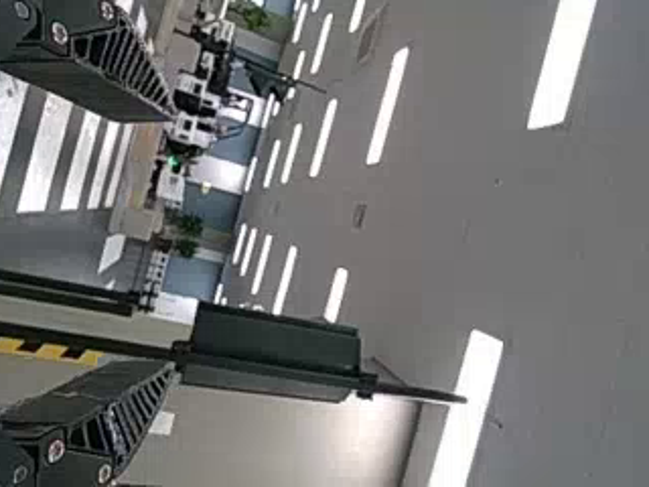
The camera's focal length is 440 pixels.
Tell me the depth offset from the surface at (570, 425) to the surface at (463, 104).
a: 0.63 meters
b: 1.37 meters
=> b: 1.37 meters
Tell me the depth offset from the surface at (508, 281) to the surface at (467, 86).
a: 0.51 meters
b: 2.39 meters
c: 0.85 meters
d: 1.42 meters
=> c: 0.85 meters
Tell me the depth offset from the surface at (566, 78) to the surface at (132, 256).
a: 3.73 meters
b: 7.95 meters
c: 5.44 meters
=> c: 5.44 meters
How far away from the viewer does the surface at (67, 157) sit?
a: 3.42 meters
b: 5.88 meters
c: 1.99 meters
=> a: 3.42 meters
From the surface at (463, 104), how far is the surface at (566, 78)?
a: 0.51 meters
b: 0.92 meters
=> b: 0.92 meters
